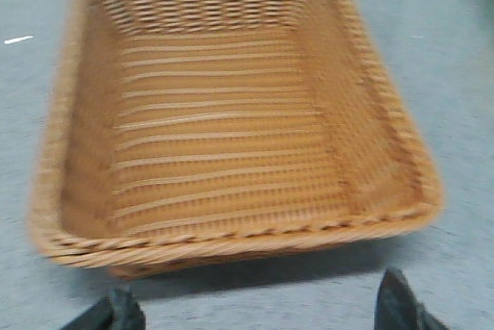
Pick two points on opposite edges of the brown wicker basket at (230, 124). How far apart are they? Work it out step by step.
True span ≈ 24.0 cm
Edge pixels: (47, 131), (414, 131)
Span in pixels = 414 − 47 = 367 px
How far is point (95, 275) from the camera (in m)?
0.34
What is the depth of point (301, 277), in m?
0.34
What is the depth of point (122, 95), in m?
0.44
